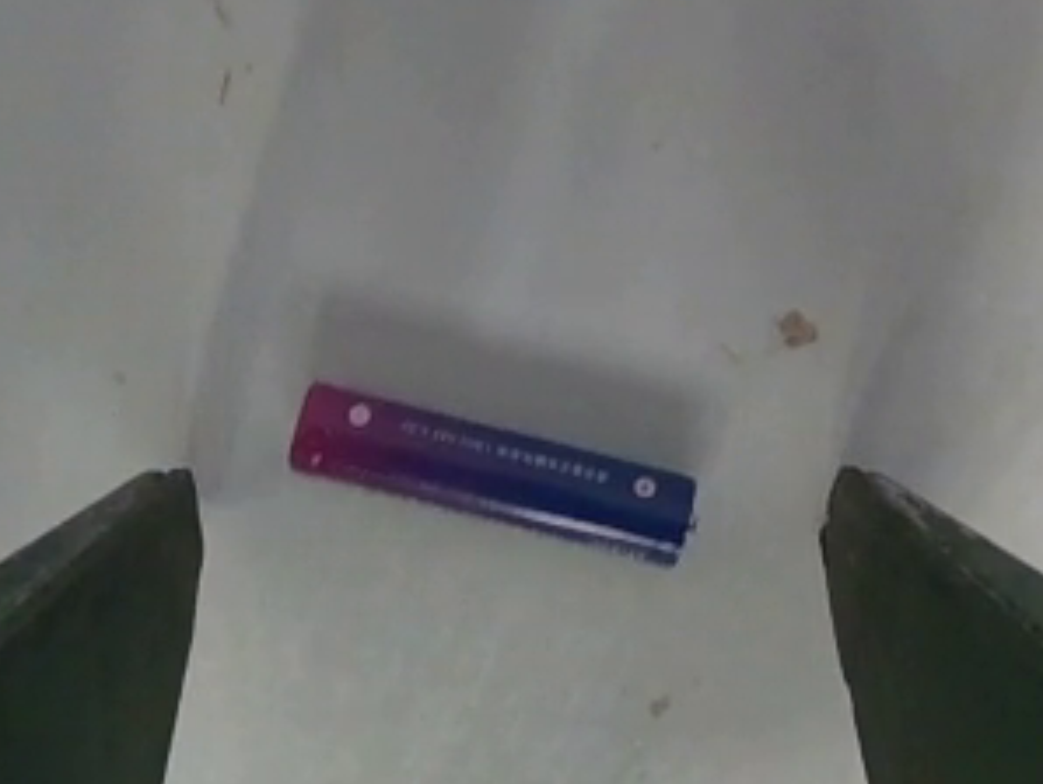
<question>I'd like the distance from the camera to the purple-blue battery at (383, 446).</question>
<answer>148 millimetres</answer>
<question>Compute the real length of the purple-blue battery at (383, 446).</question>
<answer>43 millimetres</answer>
